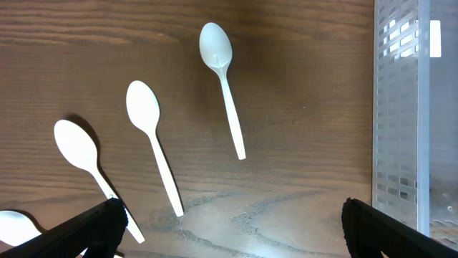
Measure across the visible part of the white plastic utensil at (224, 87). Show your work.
True size ≈ 16.8 cm
Opposite edges: (209, 22), (242, 158)
Size in the image = √((242 − 209)² + (158 − 22)²) = 140 px
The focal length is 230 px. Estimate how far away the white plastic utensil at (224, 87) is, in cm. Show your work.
Depth = focal length × true size / size in the image = 230 × 16.8 / 140 = 27.6 cm
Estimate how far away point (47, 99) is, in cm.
28.0
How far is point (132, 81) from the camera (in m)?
0.280
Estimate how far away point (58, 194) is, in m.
0.276
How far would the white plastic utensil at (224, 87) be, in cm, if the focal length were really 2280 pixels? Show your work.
Depth = focal length × true size / size in the image = 2280 × 16.8 / 140 = 273.6 cm
